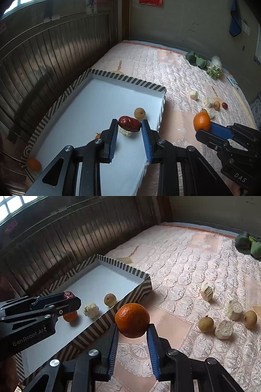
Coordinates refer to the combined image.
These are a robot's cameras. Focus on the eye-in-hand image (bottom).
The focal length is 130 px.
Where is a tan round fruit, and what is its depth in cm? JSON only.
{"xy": [110, 299], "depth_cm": 24.0}
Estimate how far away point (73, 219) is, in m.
0.362
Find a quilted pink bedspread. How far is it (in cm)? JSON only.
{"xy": [203, 263], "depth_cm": 28.3}
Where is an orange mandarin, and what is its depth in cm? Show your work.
Location: (132, 320)
Opposite edges: (120, 307), (144, 333)
Size in pixels = √((144 - 120)² + (333 - 307)²) = 35 px
Actual size ≈ 3.2 cm
Depth = focal length · actual size / size in pixels = 130 · 3.2 / 35 = 11.9 cm
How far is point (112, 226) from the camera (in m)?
0.483
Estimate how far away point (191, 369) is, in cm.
5.8
